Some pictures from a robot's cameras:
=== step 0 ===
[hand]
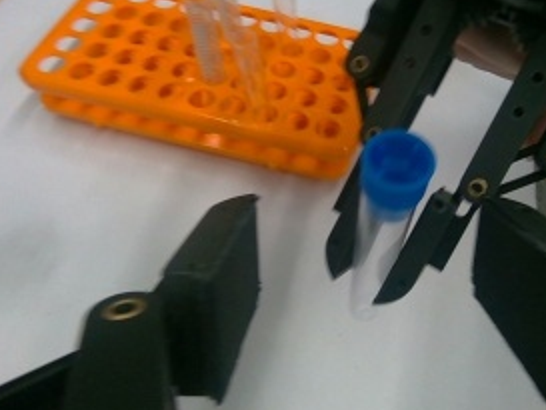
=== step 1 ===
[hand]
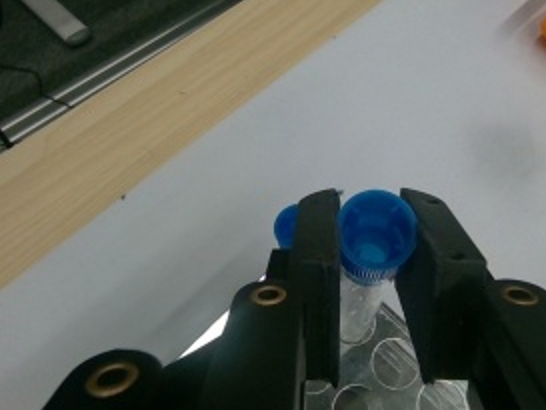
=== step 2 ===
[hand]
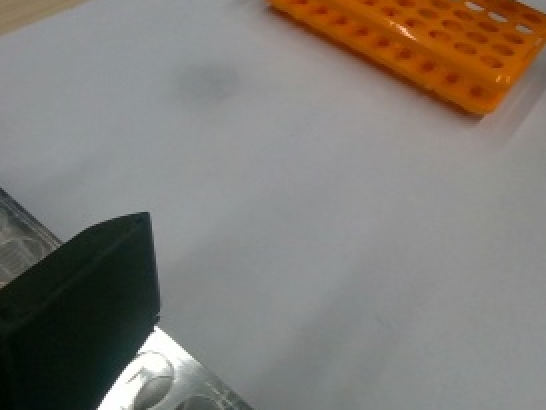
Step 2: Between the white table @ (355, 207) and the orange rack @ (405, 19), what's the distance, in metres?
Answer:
It's about 0.164 meters.
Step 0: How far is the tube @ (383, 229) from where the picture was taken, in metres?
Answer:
Depth: 0.116 meters.
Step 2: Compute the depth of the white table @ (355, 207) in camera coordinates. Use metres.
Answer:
Roughly 0.280 meters.
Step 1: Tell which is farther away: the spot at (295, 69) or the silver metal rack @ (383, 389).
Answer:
The spot at (295, 69) is the more distant one.
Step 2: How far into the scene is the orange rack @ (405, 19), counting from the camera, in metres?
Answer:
The depth is 0.330 meters.
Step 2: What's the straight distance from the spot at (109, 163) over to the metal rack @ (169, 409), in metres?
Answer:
Somewhere around 0.195 meters.
